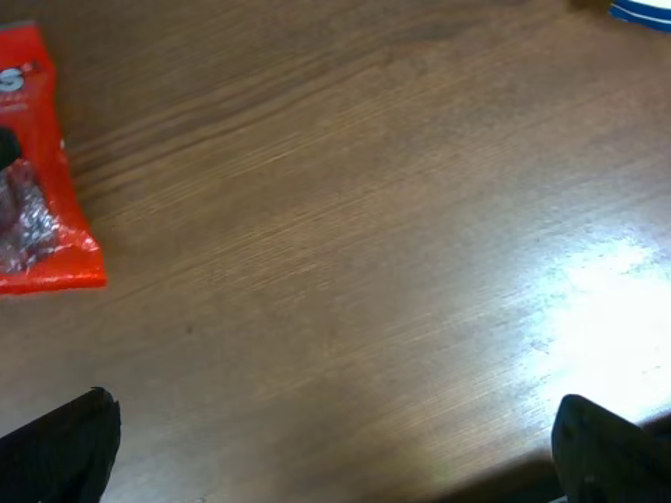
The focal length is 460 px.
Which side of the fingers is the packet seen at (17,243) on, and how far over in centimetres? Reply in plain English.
It comes to 20.1 centimetres left.

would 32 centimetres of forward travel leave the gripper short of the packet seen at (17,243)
no

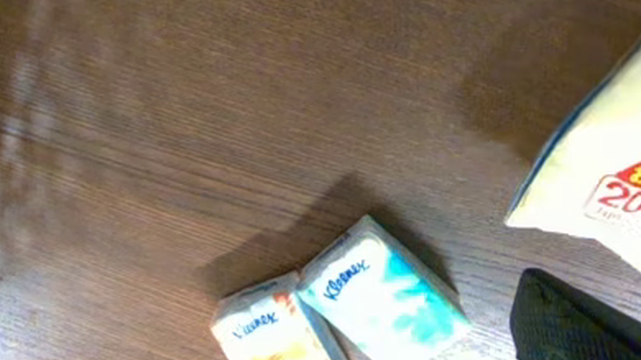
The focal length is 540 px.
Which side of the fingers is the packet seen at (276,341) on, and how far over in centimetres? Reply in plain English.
It comes to 1.2 centimetres right.

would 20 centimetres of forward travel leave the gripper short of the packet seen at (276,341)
no

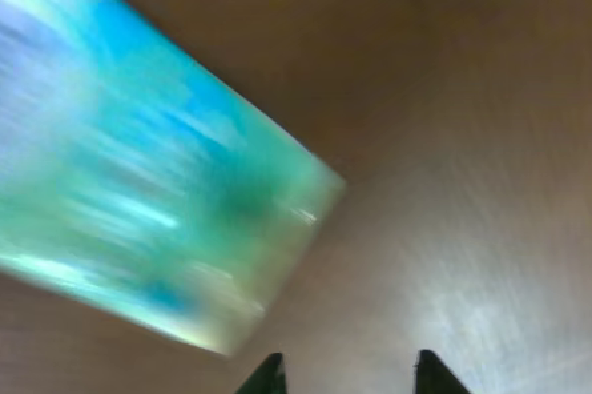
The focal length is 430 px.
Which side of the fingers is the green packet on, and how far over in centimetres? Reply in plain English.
It comes to 5.5 centimetres left.

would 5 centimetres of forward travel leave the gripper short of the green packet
no

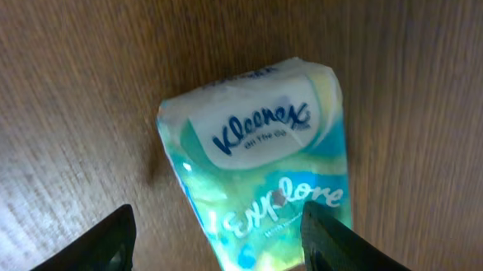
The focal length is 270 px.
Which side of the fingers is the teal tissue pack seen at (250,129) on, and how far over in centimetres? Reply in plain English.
It comes to 0.9 centimetres right.

